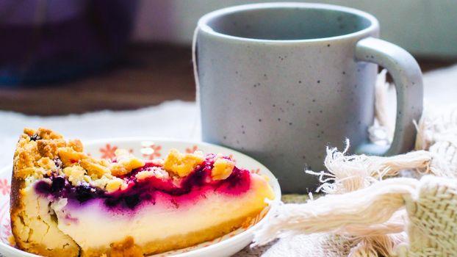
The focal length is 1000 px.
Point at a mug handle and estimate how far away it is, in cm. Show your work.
Position in the image: (403, 89)
Endpoints: (387, 42), (403, 152)
Size in pixels = √((403 − 387)² + (152 − 42)²) = 111 px
Physical size ≈ 5.5 cm
Distance = focal length × physical size / size in pixels = 1000 × 5.5 / 111 = 49.5 cm
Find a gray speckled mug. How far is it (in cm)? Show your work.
Position in the image: (297, 84)
Endpoints: (196, 71), (421, 100)
Size in pixels = √((421 − 196)² + (100 − 71)²) = 227 px
Physical size ≈ 11.4 cm
Distance = focal length × physical size / size in pixels = 1000 × 11.4 / 227 = 50.2 cm
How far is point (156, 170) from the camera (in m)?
0.448
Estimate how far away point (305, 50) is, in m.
0.488
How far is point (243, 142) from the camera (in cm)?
51.1
